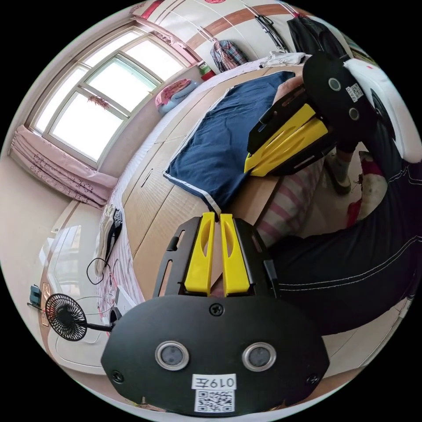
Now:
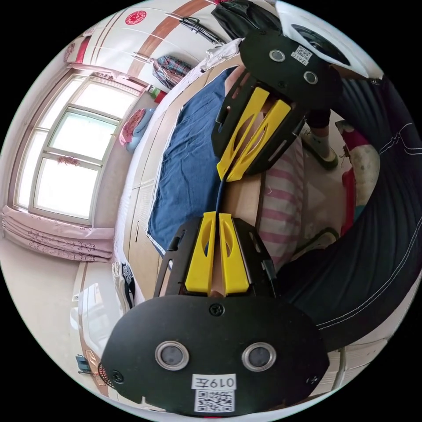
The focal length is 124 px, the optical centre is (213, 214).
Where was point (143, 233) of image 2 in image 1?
[155, 176]
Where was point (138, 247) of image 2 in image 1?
[143, 191]
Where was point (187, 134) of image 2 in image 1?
[235, 104]
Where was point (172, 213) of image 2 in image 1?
[202, 153]
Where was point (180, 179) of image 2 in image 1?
[219, 131]
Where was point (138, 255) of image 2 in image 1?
[140, 197]
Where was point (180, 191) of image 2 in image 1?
[216, 138]
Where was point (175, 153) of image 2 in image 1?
[219, 114]
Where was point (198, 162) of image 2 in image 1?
[243, 121]
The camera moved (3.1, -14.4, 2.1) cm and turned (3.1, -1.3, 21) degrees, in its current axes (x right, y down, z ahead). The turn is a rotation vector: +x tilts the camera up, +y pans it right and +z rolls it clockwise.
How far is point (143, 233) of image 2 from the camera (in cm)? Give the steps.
Same point in image 1: (155, 176)
Lens distortion: too large to triangulate
Depth by eye ~ 58.2 cm
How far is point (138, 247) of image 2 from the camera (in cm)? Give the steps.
Same point in image 1: (143, 191)
Lens distortion: too large to triangulate
Depth by eye ~ 61.6 cm
